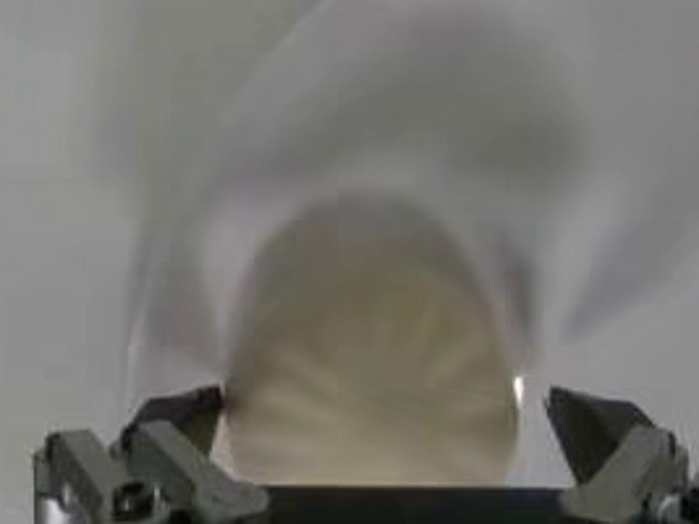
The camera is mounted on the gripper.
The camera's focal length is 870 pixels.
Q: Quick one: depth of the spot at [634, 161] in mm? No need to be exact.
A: 254 mm
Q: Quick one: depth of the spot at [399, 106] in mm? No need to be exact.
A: 246 mm
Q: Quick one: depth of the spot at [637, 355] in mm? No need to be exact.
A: 263 mm
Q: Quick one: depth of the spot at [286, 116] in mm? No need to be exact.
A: 239 mm
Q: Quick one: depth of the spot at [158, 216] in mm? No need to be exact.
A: 265 mm
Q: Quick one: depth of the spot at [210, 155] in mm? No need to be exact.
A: 237 mm
